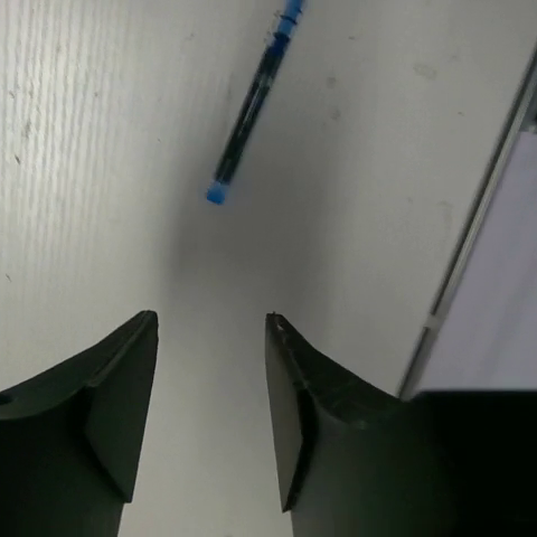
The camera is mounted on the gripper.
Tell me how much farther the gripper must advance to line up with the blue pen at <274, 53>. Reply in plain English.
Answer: 13.0 cm in the pointing direction.
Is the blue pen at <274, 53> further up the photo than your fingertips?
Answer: Yes.
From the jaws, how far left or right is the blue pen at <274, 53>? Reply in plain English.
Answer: My estimate is 2.8 cm right.
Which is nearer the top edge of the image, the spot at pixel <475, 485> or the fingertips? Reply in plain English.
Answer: The fingertips are nearer the top of the image than the spot at pixel <475, 485>.
